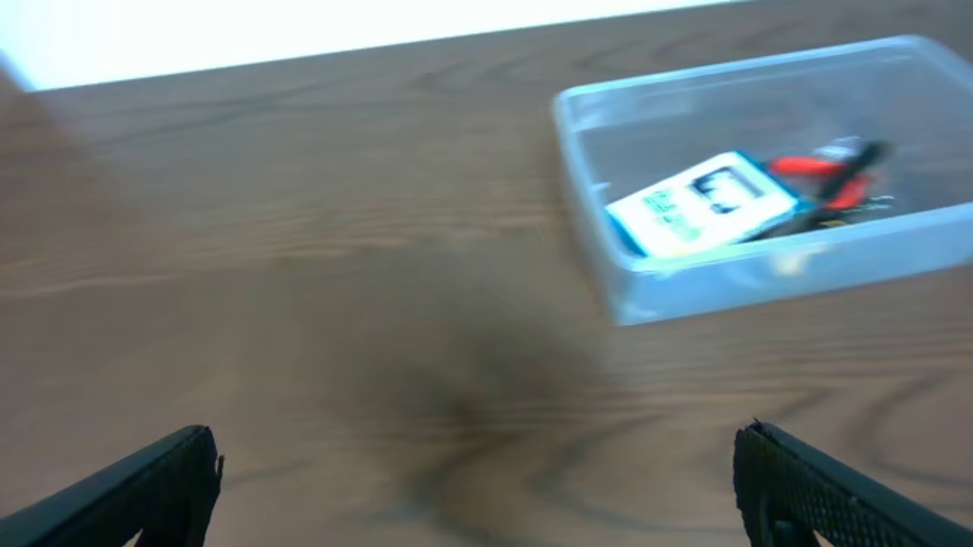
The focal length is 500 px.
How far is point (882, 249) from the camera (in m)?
0.349
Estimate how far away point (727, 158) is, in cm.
41.7
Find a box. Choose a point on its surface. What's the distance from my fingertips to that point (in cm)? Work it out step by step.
Where the fingertips would meet: pixel (485, 449), depth ≈ 9.5 cm
Box: pixel (884, 90), depth ≈ 42.5 cm
Forward = object depth − fingertip depth = 42.5 − 9.5 = 33.0 cm
Right of the fingertips ≈ 34.3 cm
Down from the fingertips ≈ -19.4 cm
Total distance = √(forward² + right² + down²) = √(33.0² + 34.3² + (-19.4)²) = 51.4 cm
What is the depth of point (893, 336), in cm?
36.0
